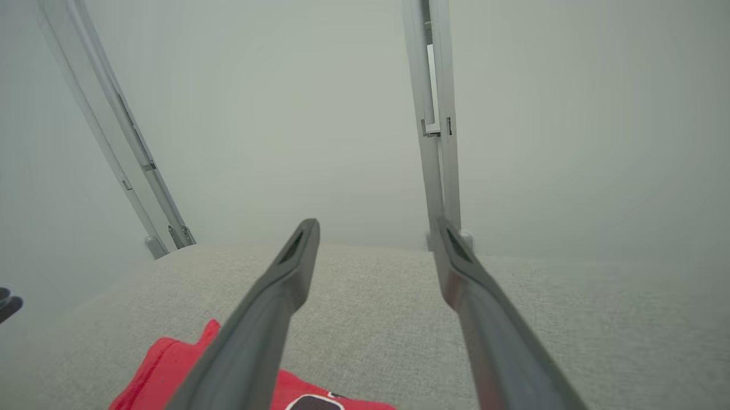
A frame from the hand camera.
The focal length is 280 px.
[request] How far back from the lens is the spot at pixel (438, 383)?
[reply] 0.209 meters.
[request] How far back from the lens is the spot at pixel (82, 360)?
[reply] 0.312 meters.
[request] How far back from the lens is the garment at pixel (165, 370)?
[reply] 0.214 meters.
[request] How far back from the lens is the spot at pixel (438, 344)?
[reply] 0.240 meters.
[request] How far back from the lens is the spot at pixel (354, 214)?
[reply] 0.766 meters.
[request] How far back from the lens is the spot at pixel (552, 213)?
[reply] 0.545 meters.
